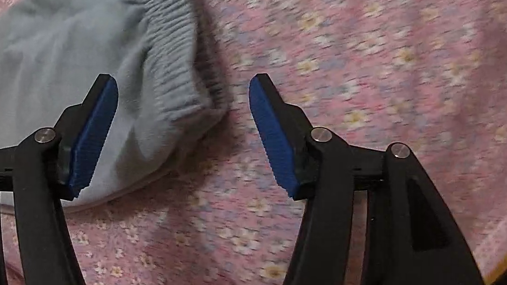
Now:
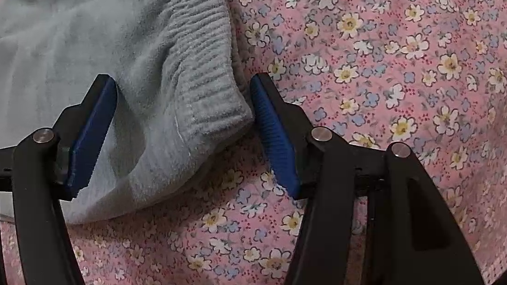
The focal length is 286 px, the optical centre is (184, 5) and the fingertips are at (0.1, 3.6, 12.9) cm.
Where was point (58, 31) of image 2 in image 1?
[57, 39]
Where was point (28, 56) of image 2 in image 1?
[33, 63]
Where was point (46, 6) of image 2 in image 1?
[46, 17]
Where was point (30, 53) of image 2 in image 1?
[34, 60]
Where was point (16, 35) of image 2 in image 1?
[20, 45]
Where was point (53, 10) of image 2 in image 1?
[52, 20]
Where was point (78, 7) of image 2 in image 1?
[73, 17]
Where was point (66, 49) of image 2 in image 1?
[64, 55]
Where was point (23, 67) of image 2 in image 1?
[28, 73]
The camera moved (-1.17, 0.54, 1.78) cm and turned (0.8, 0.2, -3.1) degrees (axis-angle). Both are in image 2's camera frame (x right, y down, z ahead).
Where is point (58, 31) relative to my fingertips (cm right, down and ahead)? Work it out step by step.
Match in image 1: (57, 39)
Lens distortion: small
Corrected for the turn = (57, 39) rotated by (-0.8, -0.2, 3.1) degrees = (54, 36)
Shift in y = 36 - 31 = 5 px, too small to triangulate
Estimated depth ≈ 14.4 cm
Right of the camera ≈ -6.8 cm
Down from the camera ≈ 1.4 cm
From the fingertips = (right, down, depth) - fingertips = (-6.8, 1.4, 14.4) - (0.1, 3.6, 12.9) = (-6.9, -2.2, 1.5) cm
Would the fingertips close on that exact spot? no
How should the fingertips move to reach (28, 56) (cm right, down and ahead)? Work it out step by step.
Match in image 1: (33, 63)
Lens distortion: too large to triangulate
Estimated depth ≈ 14.7 cm
Right of the camera ≈ -9.0 cm
Down from the camera ≈ 3.0 cm
From the fingertips = (right, down, depth) - fingertips = (-9.0, 3.0, 14.7) - (0.1, 3.6, 12.9) = (-9.1, -0.6, 1.8) cm
Would the fingertips close on that exact spot? no
